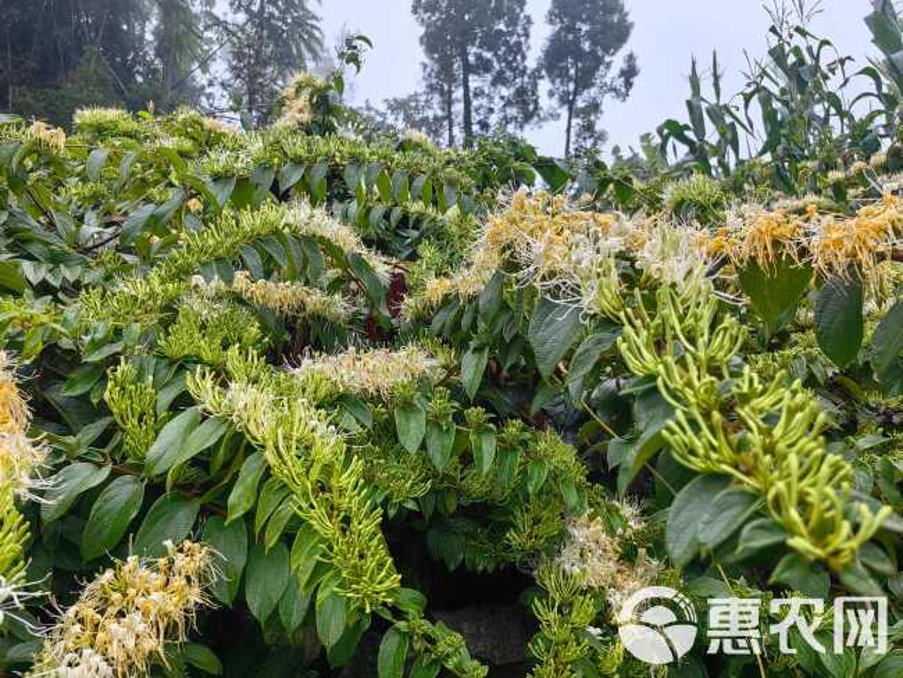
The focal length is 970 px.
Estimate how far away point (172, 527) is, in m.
1.233
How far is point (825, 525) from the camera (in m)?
0.774
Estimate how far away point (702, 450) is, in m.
0.823
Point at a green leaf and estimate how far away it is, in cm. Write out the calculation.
Location: (691, 516)
Endpoints: (671, 559), (709, 475)
Size in the image = sqrt((709 - 671)^2 + (559 - 475)^2) = 92 px
True size: about 8.0 cm
Depth = focal length * true size / size in the image = 970 * 8.0 / 92 = 84.3 cm
